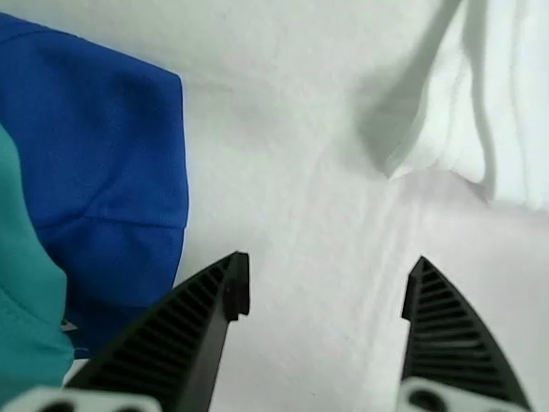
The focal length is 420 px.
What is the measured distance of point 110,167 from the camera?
0.161 m

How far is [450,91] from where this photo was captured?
152mm

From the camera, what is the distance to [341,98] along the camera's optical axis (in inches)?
6.46

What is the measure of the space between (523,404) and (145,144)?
0.142m

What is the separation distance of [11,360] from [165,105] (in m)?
0.103

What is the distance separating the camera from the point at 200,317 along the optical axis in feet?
0.339

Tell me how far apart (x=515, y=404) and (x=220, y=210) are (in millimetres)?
131

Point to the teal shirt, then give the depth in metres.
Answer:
(7, 289), 0.141 metres

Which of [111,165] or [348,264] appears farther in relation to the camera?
[348,264]

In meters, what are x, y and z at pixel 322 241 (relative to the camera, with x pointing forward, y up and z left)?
(0.188, -0.016, -0.021)

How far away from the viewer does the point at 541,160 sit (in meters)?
0.172

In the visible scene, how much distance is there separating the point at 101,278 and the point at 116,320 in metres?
0.020

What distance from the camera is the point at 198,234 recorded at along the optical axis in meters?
0.188

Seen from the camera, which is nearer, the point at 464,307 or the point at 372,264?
the point at 464,307

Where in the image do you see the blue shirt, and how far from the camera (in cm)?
[109, 169], 16.1 cm

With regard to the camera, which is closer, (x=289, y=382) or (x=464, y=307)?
(x=464, y=307)

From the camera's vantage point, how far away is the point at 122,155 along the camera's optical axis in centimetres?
16.2

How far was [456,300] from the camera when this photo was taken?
10.5cm

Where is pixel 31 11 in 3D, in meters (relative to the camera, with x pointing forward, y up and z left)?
(0.151, 0.070, 0.088)
